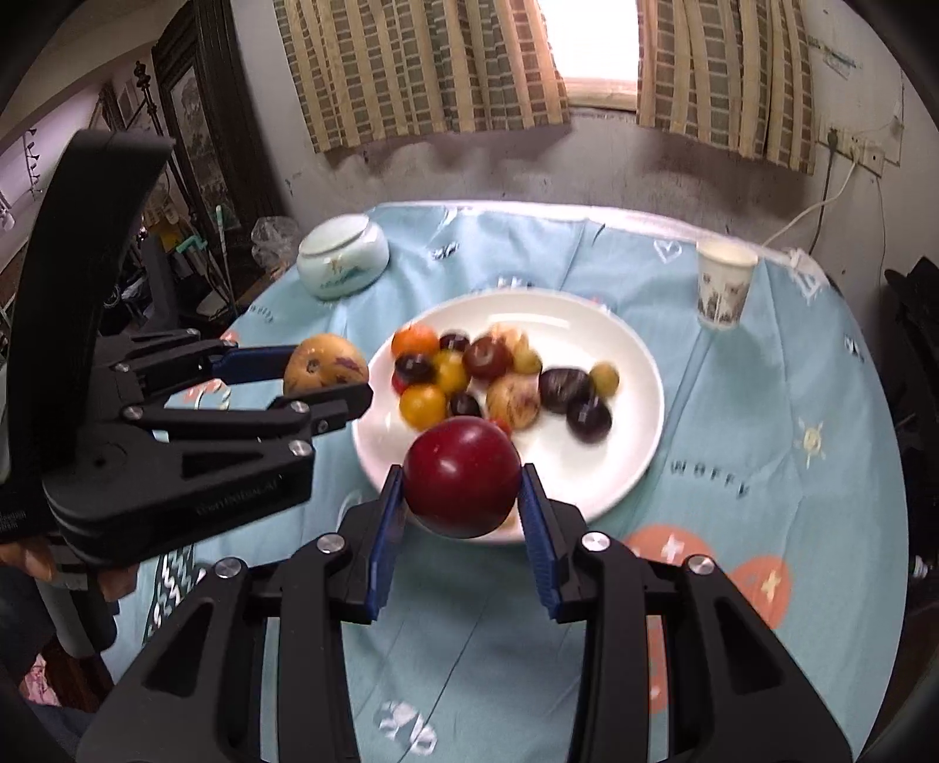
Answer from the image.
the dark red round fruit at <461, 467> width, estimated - 3.5 centimetres
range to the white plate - 33.4 centimetres
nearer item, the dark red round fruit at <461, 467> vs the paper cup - The dark red round fruit
